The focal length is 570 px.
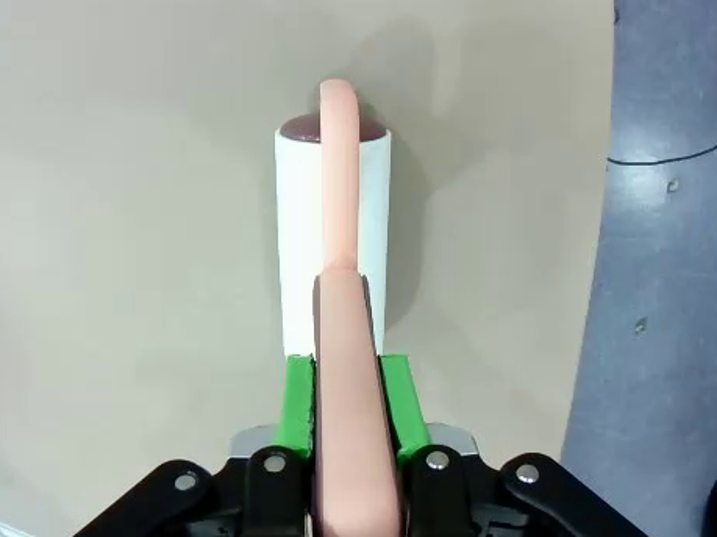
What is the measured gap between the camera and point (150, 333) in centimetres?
31.4

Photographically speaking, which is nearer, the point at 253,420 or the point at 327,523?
the point at 327,523

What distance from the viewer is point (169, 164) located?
0.875ft

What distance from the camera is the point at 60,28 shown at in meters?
0.24

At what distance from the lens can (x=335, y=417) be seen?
0.424 ft

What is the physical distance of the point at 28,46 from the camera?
25.2 centimetres

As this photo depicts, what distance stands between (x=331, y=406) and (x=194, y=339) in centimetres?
19.7

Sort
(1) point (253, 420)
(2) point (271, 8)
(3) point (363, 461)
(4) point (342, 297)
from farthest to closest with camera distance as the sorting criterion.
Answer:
1. (1) point (253, 420)
2. (2) point (271, 8)
3. (4) point (342, 297)
4. (3) point (363, 461)

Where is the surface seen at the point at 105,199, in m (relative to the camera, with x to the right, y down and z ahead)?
(-0.136, -0.037, 0.282)

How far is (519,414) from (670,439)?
4.253ft

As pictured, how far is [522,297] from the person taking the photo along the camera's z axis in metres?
0.26

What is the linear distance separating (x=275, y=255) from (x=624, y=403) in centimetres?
125.9

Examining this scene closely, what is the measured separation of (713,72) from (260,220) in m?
1.05

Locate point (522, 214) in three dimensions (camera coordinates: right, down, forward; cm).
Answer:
(7.4, -2.4, 24.7)

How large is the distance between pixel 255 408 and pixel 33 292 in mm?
161

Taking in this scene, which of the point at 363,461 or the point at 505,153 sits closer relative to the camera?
the point at 363,461

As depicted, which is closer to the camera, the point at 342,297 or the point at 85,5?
the point at 342,297

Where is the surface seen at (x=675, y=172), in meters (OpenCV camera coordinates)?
(0.645, -0.191, 1.017)

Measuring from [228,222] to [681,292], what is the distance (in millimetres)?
1156

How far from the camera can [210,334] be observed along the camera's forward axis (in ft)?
1.00

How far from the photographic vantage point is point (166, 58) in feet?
0.80

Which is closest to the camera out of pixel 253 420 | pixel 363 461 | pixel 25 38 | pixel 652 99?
pixel 363 461

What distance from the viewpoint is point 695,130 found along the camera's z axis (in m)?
0.97
